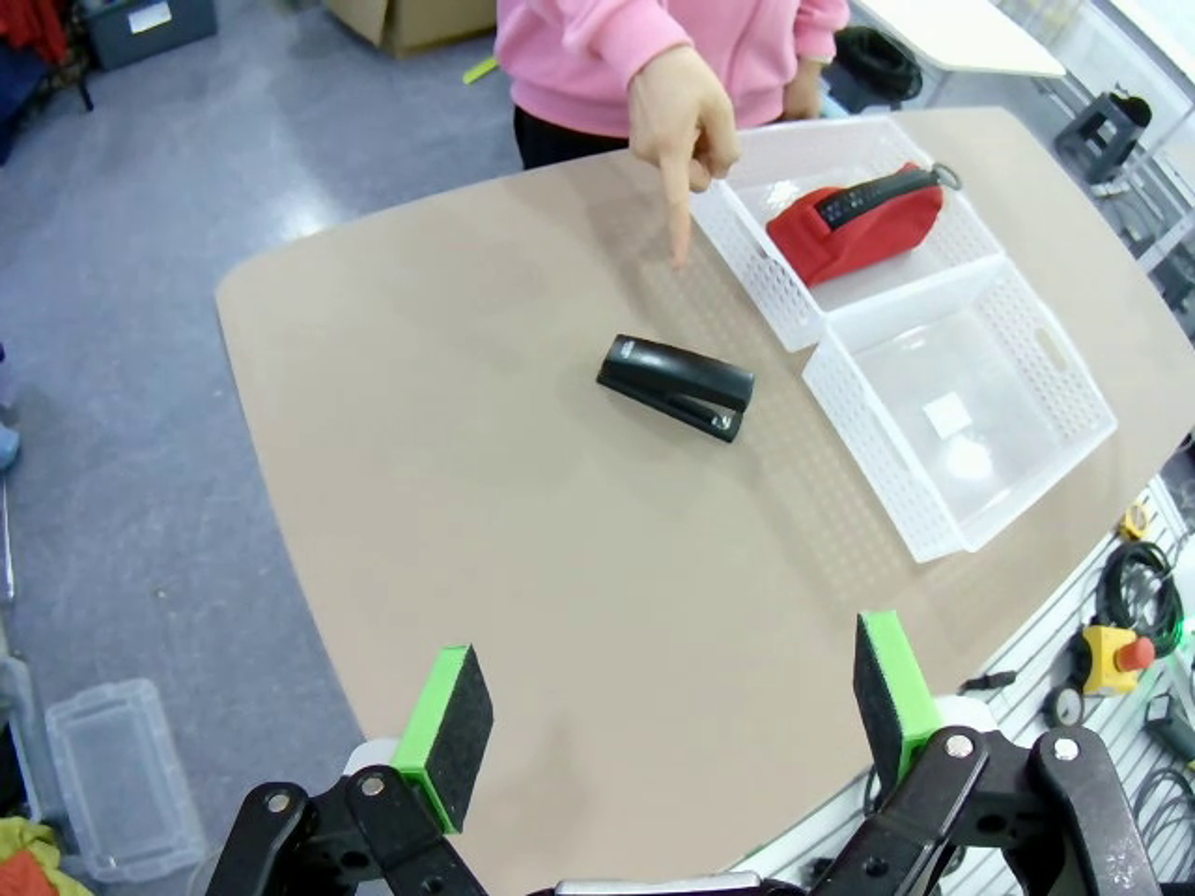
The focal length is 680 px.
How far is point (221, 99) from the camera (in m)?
1.839
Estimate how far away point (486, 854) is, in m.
0.382
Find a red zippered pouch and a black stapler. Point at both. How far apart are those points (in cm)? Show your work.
Red zippered pouch: at (856, 223), depth ≈ 53.8 cm
Black stapler: at (676, 387), depth ≈ 50.0 cm
Gap in the image plane ≈ 22.5 cm
Depth gap = 53.8 − 50.0 = 3.8 cm
Total distance = √(gap in the image plane² + depth gap²) = √(22.5² + 3.8²) = 22.8 cm
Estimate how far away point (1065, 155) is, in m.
2.598
